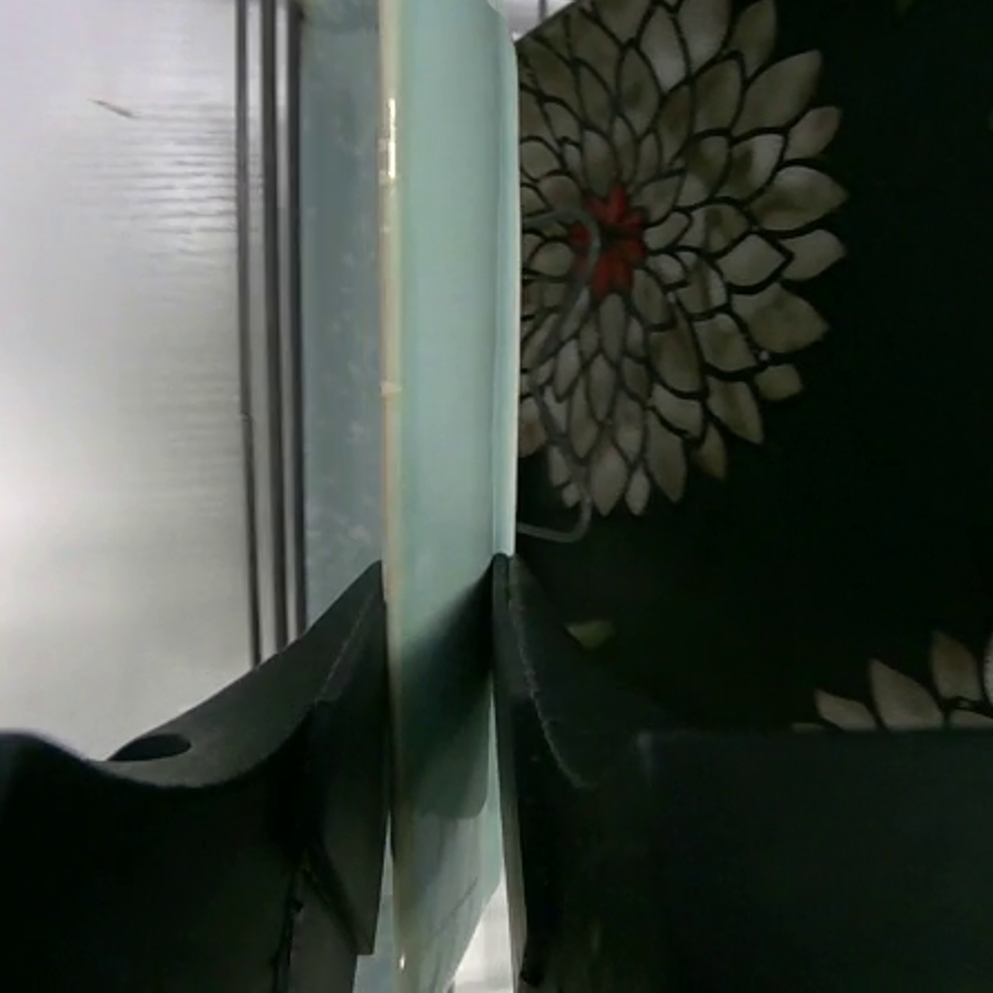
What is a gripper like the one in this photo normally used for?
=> Picking up and holding things
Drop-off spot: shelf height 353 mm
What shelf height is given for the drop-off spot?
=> 353 mm
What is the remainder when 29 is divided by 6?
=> 5
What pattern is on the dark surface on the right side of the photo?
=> Pale flowers with many petals
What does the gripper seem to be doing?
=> It seems to be holding a thin, pale green object between its two jaws.
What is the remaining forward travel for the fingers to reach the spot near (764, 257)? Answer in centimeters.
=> 6.5
